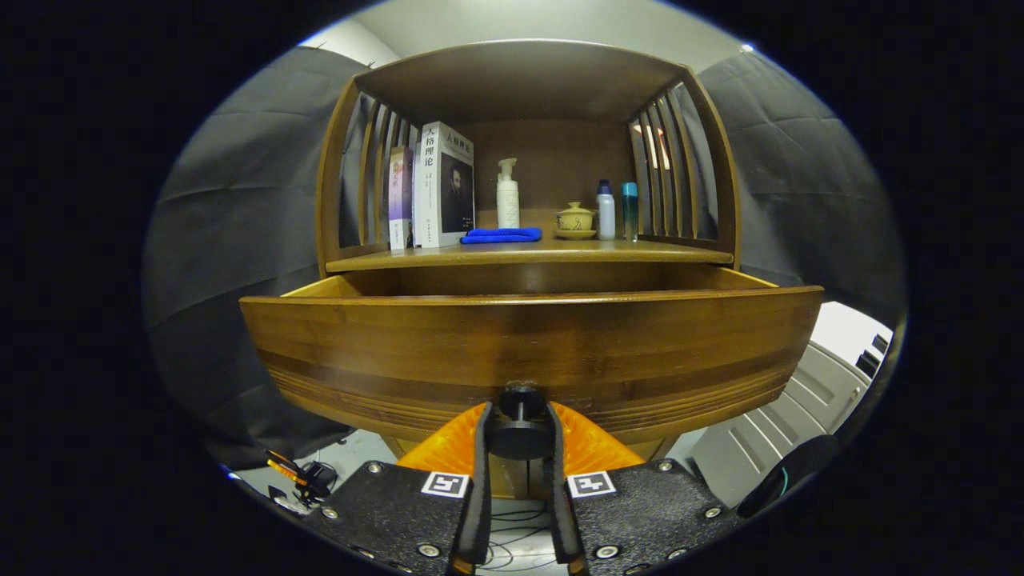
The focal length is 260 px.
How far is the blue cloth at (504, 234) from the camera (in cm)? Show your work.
Real size ≈ 14.0 cm
Edge pixels: (464, 236), (540, 234)
Size in the image = √((540 − 464)² + (236 − 234)²) = 76 px
Distance = focal length × real size / size in the image = 260 × 14.0 / 76 = 47.9 cm
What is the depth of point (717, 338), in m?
0.139
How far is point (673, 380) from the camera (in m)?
0.150
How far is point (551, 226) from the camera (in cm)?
59.9
